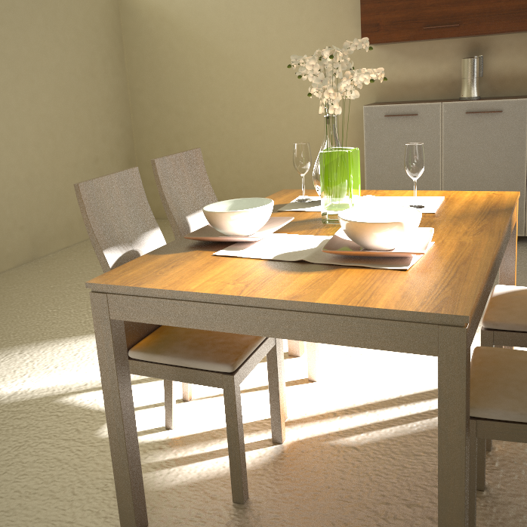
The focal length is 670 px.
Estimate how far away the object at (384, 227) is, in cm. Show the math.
Edges: (340, 221), (420, 221)
Actual span ≈ 22.9 cm
Span in pixels = 420 − 340 = 80 px
Depth = focal length × actual span ÷ span in pixels = 670 × 22.9 ÷ 80 = 191.8 cm
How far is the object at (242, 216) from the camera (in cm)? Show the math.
Edges: (203, 212), (273, 209)
Actual span ≈ 22.8 cm
Span in pixels = √((273 − 203)² + (212 − 209)²) = 70 px
Depth = focal length × actual span ÷ span in pixels = 670 × 22.8 ÷ 70 = 218.2 cm
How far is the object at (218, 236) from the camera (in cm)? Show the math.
Edges: (184, 236), (288, 223)
Actual span ≈ 34.2 cm
Span in pixels = √((288 − 184)² + (236 − 223)²) = 105 px
Depth = focal length × actual span ÷ span in pixels = 670 × 34.2 ÷ 105 = 218.2 cm
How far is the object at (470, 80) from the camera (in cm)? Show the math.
Edges: (472, 57), (471, 99)
Actual span ≈ 30.8 cm
Span in pixels = √((472 − 471)² + (99 − 57)²) = 42 px
Depth = focal length × actual span ÷ span in pixels = 670 × 30.8 ÷ 42 = 491.3 cm
